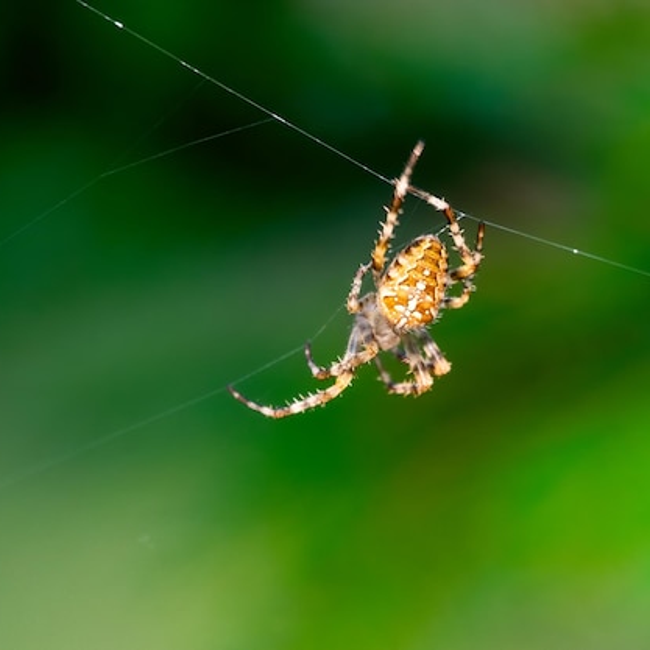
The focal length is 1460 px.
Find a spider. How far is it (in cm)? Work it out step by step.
Pixel: (395, 306)
Edge pixels: (289, 415), (454, 212)
Apparent size = sqrt((454 - 289)**2 + (415 - 212)**2) = 262 px
True size ~ 2.6 cm
Depth = focal length * true size / apparent size = 1460 * 2.6 / 262 = 14.5 cm
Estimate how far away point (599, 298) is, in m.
0.126
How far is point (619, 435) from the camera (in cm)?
11.9
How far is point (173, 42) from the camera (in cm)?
13.2
